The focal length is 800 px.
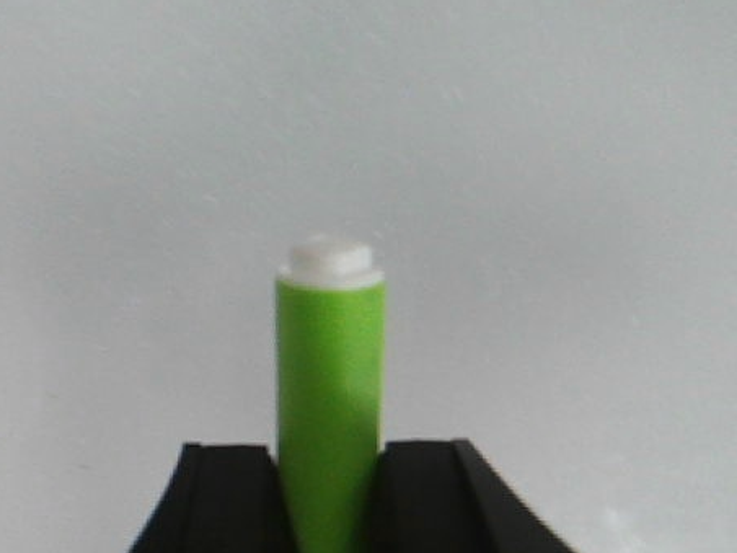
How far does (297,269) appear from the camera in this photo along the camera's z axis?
0.181 m

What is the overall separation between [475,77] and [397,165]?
0.027m

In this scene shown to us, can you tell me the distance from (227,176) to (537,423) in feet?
0.315

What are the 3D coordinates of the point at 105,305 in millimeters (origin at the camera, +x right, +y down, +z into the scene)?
(-67, 7, 201)

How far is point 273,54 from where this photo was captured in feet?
0.646

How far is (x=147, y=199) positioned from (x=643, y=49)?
123mm

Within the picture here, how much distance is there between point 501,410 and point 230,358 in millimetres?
67

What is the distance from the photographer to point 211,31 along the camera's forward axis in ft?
0.648

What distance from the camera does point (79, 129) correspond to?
0.201m

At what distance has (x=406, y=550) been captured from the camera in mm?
90

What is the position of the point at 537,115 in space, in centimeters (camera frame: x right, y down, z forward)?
(3.9, -3.8, 19.3)

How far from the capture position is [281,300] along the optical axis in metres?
0.102

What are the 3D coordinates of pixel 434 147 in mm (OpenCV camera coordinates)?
(16, -31, 195)

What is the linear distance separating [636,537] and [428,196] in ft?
0.307

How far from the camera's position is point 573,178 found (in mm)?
193

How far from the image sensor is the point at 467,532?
0.094 metres

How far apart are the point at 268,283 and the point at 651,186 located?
0.093 m

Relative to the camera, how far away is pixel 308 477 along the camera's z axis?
105 millimetres
